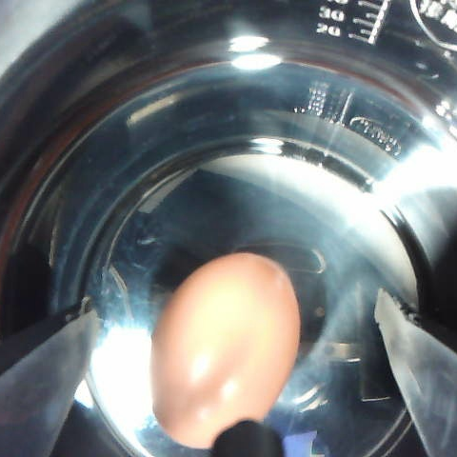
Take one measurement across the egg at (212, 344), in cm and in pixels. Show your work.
True size ≈ 4.0 cm
Endpoints: (159, 318), (285, 381)
Size in the image = sqrt((285 - 159)^2 + (381 - 318)^2) = 141 px
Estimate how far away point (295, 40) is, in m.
0.130
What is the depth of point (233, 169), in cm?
17.9
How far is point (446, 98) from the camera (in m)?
0.132
